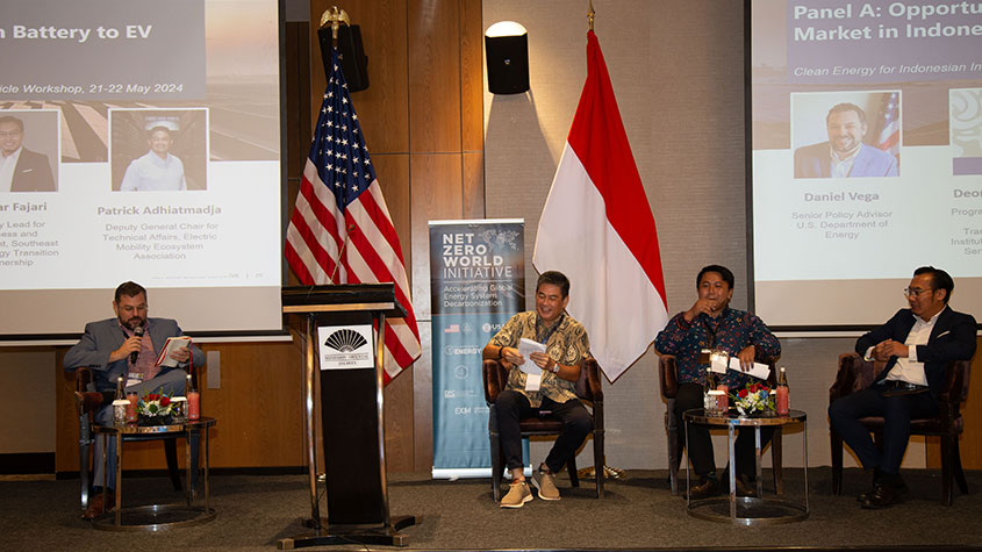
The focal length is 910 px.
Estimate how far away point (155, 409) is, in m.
4.502
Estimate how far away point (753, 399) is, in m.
4.318
